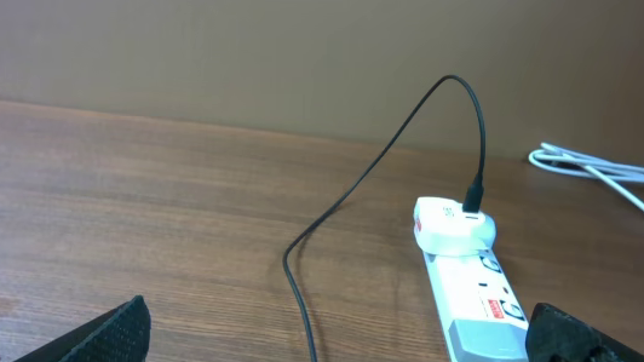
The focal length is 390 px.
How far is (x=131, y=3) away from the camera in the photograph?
0.548m

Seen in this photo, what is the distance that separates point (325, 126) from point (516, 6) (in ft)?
1.034

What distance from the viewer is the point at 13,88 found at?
2.046 feet

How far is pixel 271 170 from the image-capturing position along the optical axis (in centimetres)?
51.1

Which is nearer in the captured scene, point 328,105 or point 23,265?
point 23,265

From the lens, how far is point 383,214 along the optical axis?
17.56 inches

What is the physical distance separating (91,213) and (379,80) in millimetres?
404

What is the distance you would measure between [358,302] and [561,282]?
0.674 feet

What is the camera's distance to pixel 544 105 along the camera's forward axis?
22.68 inches

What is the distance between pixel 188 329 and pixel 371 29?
1.442ft

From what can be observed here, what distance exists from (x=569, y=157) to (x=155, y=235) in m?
0.578

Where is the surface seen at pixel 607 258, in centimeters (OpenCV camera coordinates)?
(30.9, 8.4, 40.9)

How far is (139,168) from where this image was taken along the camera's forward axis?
48.5 centimetres

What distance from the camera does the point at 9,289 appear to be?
1.015 feet

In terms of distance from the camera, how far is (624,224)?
18.54 inches

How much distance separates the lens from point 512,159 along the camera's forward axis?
613mm

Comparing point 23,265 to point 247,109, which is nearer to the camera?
point 23,265

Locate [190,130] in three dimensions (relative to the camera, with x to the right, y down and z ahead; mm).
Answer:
(-196, -76, 597)

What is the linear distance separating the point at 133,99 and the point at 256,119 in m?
0.191

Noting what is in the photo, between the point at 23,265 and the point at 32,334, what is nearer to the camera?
the point at 32,334

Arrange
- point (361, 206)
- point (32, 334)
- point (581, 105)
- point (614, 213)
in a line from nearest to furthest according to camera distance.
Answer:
point (32, 334), point (361, 206), point (614, 213), point (581, 105)

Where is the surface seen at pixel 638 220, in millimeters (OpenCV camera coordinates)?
(407, 51, 483)

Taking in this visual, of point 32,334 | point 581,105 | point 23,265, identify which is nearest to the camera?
point 32,334
